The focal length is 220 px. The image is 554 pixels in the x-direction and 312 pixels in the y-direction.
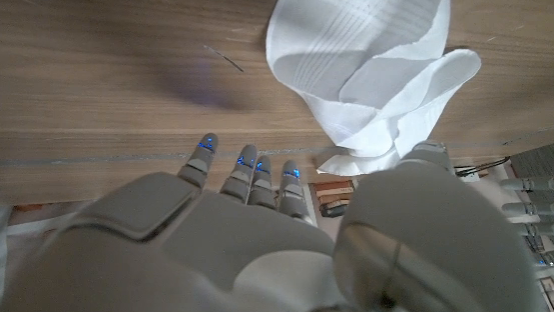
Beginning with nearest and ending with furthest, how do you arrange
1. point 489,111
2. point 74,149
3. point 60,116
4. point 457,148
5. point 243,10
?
point 243,10
point 60,116
point 74,149
point 489,111
point 457,148

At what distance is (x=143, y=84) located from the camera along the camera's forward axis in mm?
172

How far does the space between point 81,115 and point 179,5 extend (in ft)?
0.505

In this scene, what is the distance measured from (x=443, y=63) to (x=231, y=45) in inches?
7.31

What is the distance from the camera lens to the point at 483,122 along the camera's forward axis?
389 mm

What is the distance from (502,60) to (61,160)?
506mm

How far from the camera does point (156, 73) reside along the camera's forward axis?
0.535 feet

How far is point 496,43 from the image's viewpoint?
197 millimetres

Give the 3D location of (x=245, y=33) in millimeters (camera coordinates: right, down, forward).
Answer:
(-21, -74, 143)

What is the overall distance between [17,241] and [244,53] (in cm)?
62.9

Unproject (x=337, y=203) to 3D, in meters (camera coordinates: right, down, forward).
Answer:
(0.174, 0.126, 0.645)

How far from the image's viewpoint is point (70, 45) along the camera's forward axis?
131 mm

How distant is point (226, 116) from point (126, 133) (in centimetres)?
11.3

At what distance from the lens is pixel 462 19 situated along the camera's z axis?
165 mm

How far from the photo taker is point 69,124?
206 mm

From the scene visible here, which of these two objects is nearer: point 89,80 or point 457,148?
point 89,80

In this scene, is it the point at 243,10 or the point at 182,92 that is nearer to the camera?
the point at 243,10

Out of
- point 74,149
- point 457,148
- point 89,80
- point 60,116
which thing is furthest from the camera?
point 457,148

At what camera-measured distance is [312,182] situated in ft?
2.119

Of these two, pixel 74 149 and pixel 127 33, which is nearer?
pixel 127 33

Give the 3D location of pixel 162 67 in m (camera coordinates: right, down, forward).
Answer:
(-0.085, -0.060, 0.158)

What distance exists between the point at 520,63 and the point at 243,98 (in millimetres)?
284

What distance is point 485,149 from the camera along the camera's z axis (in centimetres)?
56.9
